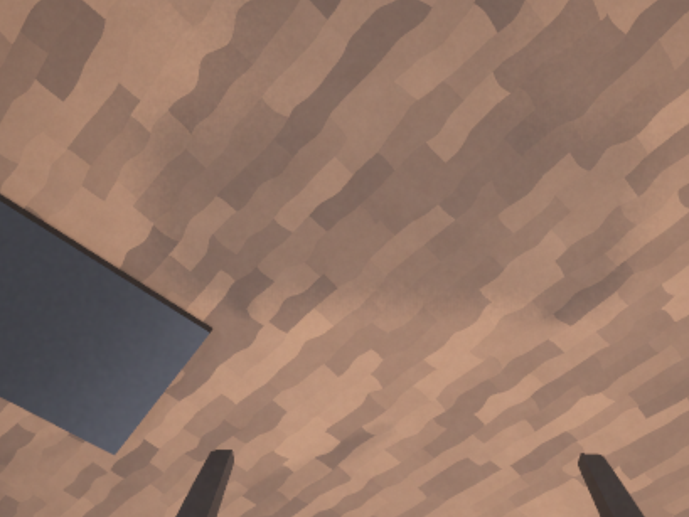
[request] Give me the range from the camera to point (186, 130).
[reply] 16.0 centimeters
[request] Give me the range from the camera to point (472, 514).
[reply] 22.6 centimeters
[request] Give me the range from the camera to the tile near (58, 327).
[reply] 19.4 centimeters
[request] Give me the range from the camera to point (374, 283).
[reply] 17.7 centimeters
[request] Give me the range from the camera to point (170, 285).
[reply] 18.6 centimeters
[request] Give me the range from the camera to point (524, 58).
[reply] 14.1 centimeters
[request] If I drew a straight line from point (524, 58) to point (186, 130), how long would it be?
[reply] 11.5 centimeters
